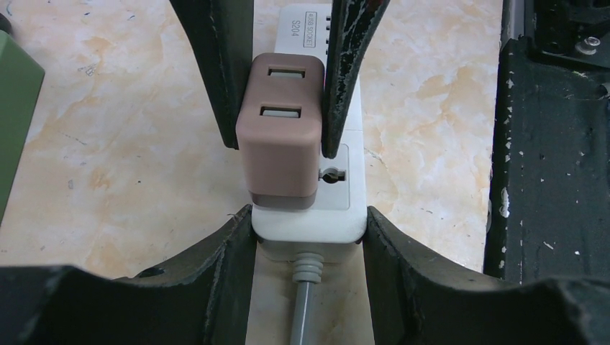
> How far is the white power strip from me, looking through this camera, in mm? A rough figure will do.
123 mm.
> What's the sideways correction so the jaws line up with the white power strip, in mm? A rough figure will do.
5 mm to the right.
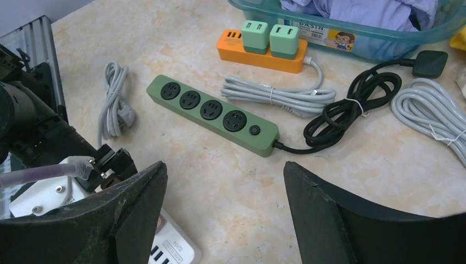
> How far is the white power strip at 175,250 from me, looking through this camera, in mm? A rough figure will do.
296 mm.
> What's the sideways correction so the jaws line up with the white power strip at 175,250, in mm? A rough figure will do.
68 mm to the left.
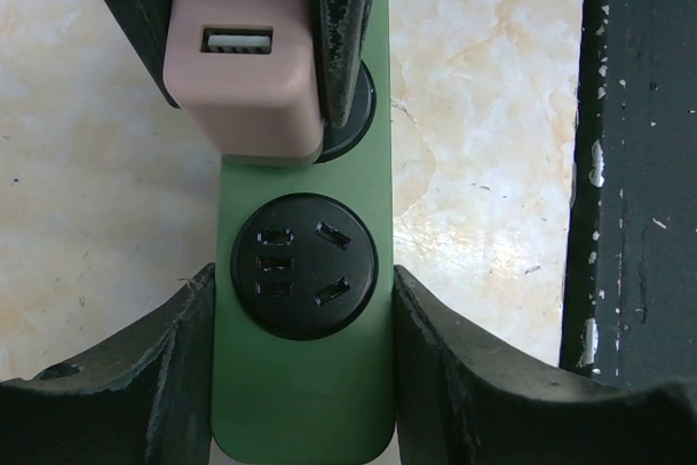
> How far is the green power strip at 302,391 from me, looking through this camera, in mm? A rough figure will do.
119 mm.
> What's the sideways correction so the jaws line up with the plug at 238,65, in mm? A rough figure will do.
12 mm to the left.
